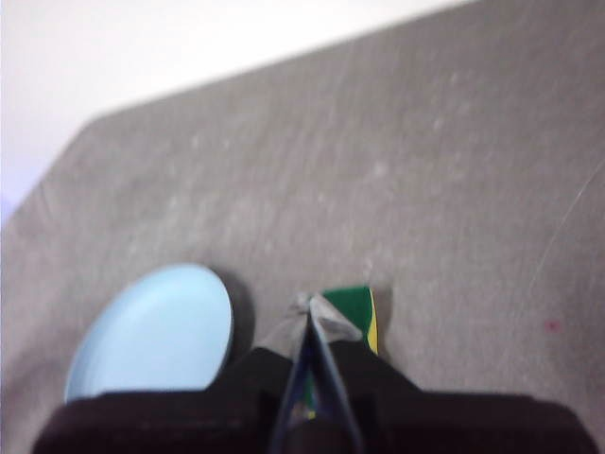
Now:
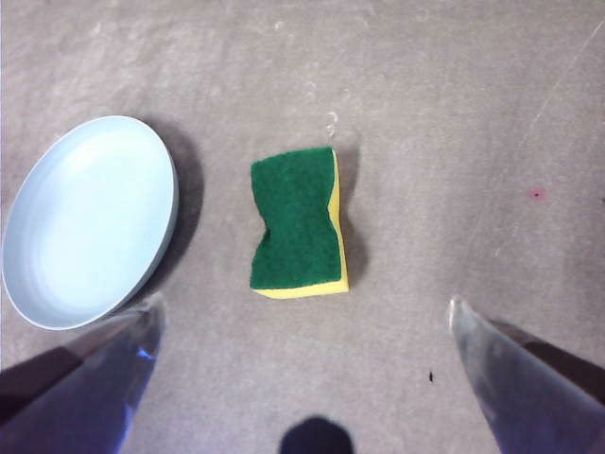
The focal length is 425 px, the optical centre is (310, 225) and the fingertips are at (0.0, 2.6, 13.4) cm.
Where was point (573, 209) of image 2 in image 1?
[586, 338]
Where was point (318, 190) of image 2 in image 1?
[358, 321]
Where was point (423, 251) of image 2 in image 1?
[457, 378]
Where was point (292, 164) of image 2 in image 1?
[335, 298]
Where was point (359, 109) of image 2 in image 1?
[390, 258]
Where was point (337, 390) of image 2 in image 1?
out of view
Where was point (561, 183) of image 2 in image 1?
[571, 316]
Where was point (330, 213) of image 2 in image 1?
[369, 342]
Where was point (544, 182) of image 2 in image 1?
[557, 315]
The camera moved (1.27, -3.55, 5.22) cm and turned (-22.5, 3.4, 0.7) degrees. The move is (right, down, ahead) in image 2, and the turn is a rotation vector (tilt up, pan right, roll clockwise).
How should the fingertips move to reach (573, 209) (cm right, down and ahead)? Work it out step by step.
Same point in image 1: (586, 338)
Lens distortion: small
Corrected for the turn = (586, 338) rotated by (22.5, -3.4, -0.7) degrees = (546, 164)
Shift in y = 164 - 209 = -45 px
Pixels from centre = 164 - 225 = -61 px
Depth = (focal length × move down - pixels from centre × move ahead) / shift = (425 × (-3.55) - (-61) × 5.22) / (-45) = (-1508.75 - (-318.42)) / (-45) = -1190.33 / (-45) = 26.5 cm
Right of the camera = (x - centre x) × depth / focal length = (573 - 310) × 26.5 / 425 = 16.4 cm
Down from the camera = (y - centre y) × depth / focal length = (209 - 225) × 26.5 / 425 = -1.0 cm
Offset = (right, down, depth) - fingertips = (16.4, -1.0, 26.5) - (0.0, 2.6, 13.4) = (16.4, -3.6, 13.1) cm
Between the fingers? no
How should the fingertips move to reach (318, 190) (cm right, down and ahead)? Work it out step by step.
Same point in image 1: (358, 321)
Lens distortion: small
Corrected for the turn = (358, 321) rotated by (22.5, -3.4, -0.7) degrees = (332, 151)
Shift in y = 151 - 190 = -39 px
Pixels from centre = 151 - 225 = -74 px
Depth = (focal length × move down - pixels from centre × move ahead) / shift = (425 × (-3.55) - (-74) × 5.22) / (-39) = (-1508.75 - (-386.28)) / (-39) = -1122.47 / (-39) = 28.8 cm
Right of the camera = (x - centre x) × depth / focal length = (318 - 310) × 28.8 / 425 = 0.5 cm
Down from the camera = (y - centre y) × depth / focal length = (190 - 225) × 28.8 / 425 = -2.4 cm
Offset = (right, down, depth) - fingertips = (0.5, -2.4, 28.8) - (0.0, 2.6, 13.4) = (0.5, -5.0, 15.4) cm
Between the fingers? no
